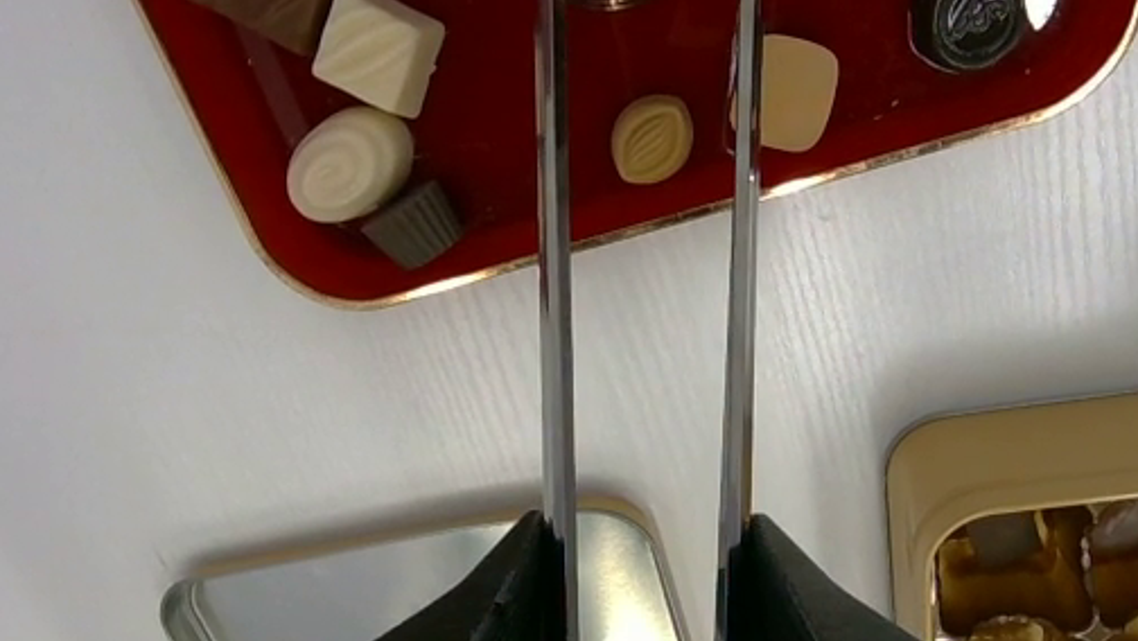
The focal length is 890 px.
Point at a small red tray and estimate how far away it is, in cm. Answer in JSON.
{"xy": [890, 104], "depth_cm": 23.7}
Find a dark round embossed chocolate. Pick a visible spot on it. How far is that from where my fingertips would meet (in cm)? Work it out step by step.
Where the fingertips would meet: at (646, 533), depth ≈ 14.9 cm
Dark round embossed chocolate: at (978, 19), depth ≈ 21.5 cm
Forward = object depth − fingertip depth = 21.5 − 14.9 = 6.6 cm
Right of the fingertips ≈ 8.0 cm
Down from the fingertips ≈ -11.7 cm
Straight-line distance = √(forward² + right² + down²) = √(6.6² + 8.0² + (-11.7)²) = 15.6 cm
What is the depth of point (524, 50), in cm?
23.7
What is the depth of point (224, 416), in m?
0.292
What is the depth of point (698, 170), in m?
0.242
